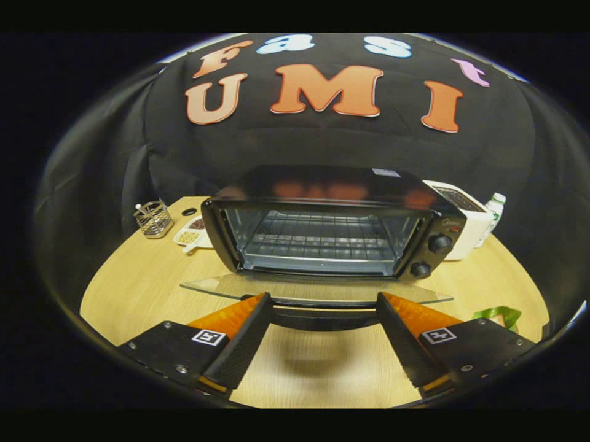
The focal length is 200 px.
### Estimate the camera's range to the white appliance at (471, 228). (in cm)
The depth is 27.8 cm.

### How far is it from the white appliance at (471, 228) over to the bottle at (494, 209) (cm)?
That's roughly 14.9 cm.

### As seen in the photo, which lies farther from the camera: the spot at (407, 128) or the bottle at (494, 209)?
The farther one is the spot at (407, 128).

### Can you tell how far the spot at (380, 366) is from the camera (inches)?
Approximately 7.3 in.

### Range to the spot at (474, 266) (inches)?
The depth is 13.0 in.

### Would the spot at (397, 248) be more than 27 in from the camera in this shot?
No

